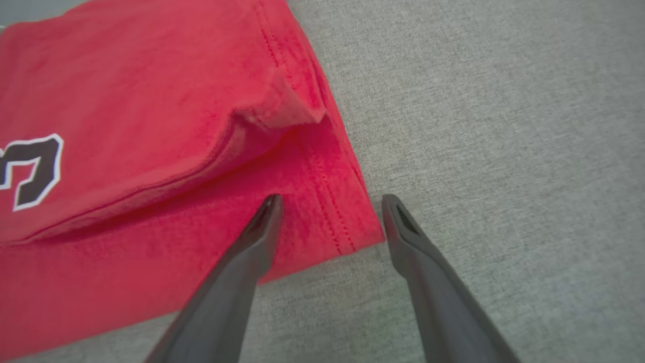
1. Estimate the distance from the camera to the surface at [489, 236]. I need it in centimetres.
10.1
2. Estimate the distance from the camera to the surface at [370, 73]. I need it in centimetres.
13.1
3. Estimate the distance from the camera to the surface at [244, 35]. I need it in centimetres.
13.9
4. Estimate the distance from the camera to the surface at [201, 231]. I need it in centimetres.
10.9
5. Estimate the distance from the camera to the surface at [48, 125]. I need it in centimetres.
13.4
6. Estimate the distance from the camera to the surface at [577, 101]. I need it in centimetres.
11.9
7. How far off is the surface at [48, 203] from whoever took this picture in centimetres?
11.8
8. Can you estimate how far the surface at [201, 231] is from the surface at [48, 125] in centimetres?
11.8
